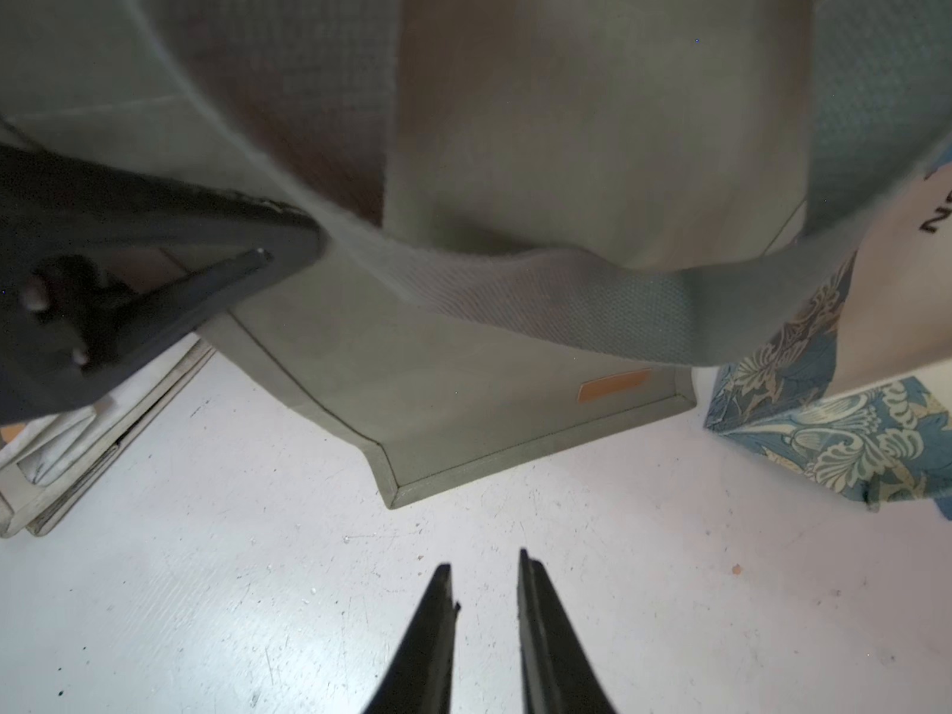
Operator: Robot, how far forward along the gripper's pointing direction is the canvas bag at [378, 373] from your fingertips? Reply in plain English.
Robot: Counting only the direction the gripper points, the canvas bag at [378, 373] is ahead of the jaw tips by 10.5cm.
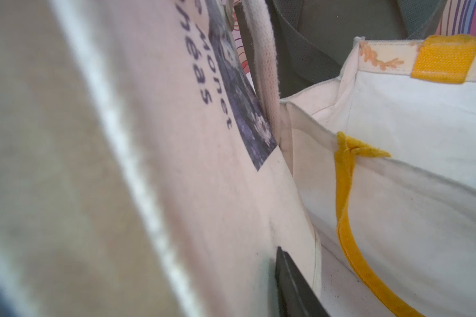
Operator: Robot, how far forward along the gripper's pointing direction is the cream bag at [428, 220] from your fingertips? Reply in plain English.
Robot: Counting only the direction the gripper points, the cream bag at [428, 220] is ahead of the jaw tips by 3.1cm.
